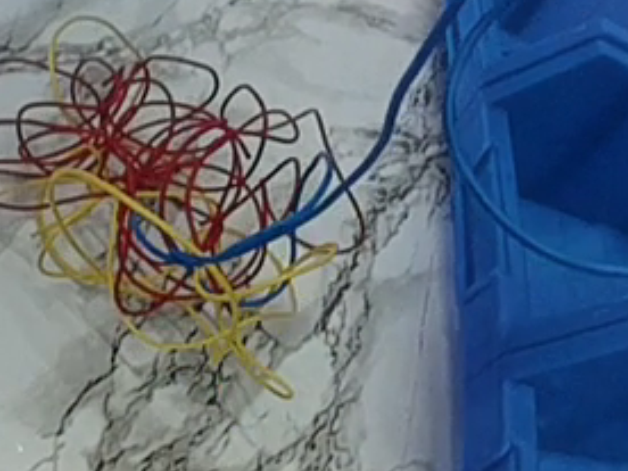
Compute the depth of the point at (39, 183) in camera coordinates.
It's roughly 31.7 centimeters from the lens.
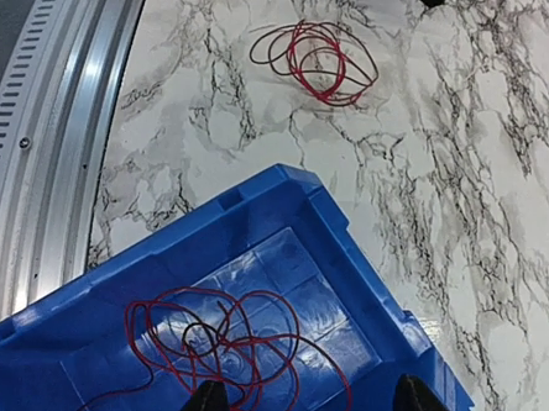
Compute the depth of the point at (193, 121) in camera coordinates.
It's roughly 34.6 centimeters from the lens.
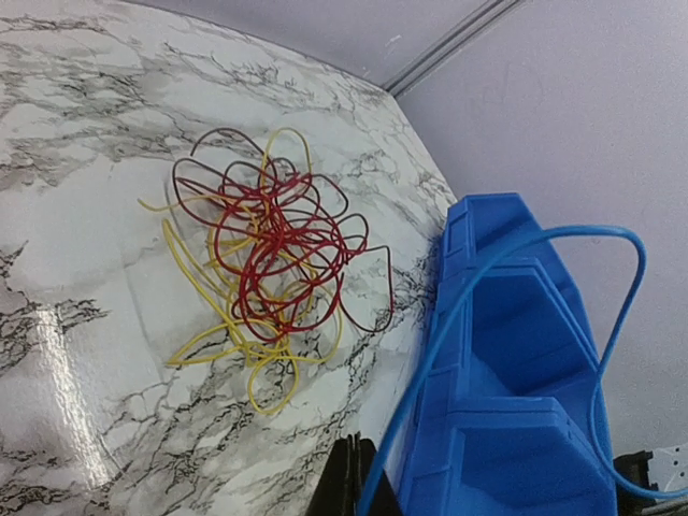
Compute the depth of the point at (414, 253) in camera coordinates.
It's roughly 39.8 centimeters from the lens.
